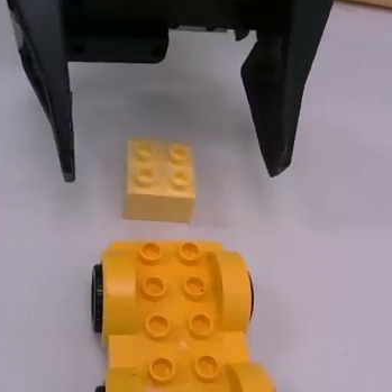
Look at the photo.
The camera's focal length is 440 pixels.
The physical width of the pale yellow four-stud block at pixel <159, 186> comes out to 3.1 centimeters.
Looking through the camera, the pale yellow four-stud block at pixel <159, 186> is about 20.4 centimeters away.
